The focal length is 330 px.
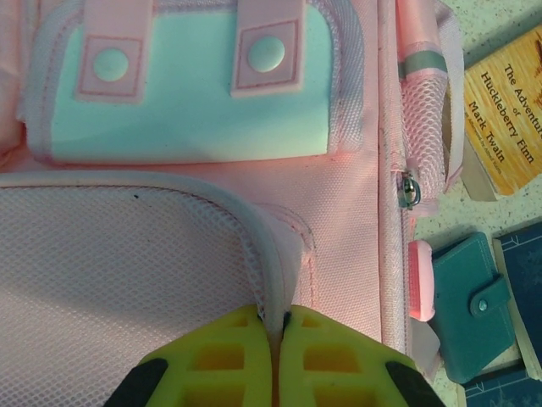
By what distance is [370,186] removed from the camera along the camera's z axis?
122 millimetres

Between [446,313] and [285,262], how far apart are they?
9.67 inches

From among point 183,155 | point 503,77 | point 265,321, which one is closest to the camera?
point 265,321

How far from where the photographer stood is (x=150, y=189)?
9.1 cm

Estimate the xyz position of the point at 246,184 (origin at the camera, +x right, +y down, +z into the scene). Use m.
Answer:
(-0.009, -0.007, 0.123)

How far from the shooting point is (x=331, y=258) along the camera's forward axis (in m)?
0.118

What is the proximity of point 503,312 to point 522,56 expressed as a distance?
0.717 feet

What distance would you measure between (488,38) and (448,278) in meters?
0.215

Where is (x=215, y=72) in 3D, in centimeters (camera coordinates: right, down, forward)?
(-2.0, -4.8, 12.1)

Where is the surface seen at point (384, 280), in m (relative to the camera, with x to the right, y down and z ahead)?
(0.043, 0.029, 0.124)

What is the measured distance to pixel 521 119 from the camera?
0.888ft

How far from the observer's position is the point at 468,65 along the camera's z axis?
285mm

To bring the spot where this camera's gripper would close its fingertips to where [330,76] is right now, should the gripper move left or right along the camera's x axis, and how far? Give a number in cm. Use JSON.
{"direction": "right", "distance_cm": 2.0}

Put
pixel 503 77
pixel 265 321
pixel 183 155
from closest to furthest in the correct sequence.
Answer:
1. pixel 265 321
2. pixel 183 155
3. pixel 503 77

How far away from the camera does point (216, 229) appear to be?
8.7cm

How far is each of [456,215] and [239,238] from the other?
263 millimetres

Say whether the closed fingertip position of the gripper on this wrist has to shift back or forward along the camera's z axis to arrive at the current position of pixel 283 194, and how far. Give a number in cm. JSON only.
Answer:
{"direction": "forward", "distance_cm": 2.7}

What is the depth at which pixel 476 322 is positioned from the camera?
0.901 ft

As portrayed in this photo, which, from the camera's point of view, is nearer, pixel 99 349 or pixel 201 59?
pixel 99 349

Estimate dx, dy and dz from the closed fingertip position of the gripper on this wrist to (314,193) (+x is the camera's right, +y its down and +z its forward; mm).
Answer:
(14, -38, 26)

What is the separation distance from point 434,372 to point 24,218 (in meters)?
0.318

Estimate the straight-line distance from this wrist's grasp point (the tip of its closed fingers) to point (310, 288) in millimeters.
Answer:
27

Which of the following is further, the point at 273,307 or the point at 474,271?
the point at 474,271

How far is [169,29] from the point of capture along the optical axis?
12.4 cm

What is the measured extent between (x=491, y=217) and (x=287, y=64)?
27.0 centimetres

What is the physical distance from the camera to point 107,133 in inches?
4.78

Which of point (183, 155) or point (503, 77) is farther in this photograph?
point (503, 77)
